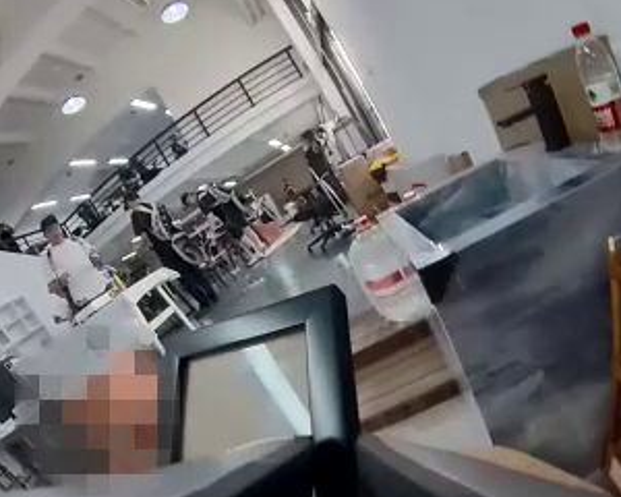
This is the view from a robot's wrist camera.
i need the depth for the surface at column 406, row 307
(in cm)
Roughly 143.5cm
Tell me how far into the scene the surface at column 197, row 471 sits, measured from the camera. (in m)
Roughly 0.069m
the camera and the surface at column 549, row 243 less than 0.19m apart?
No
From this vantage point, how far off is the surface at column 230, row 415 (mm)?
Roughly 129mm
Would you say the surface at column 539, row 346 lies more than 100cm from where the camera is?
No
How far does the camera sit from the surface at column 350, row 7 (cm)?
Roughly 171.0cm
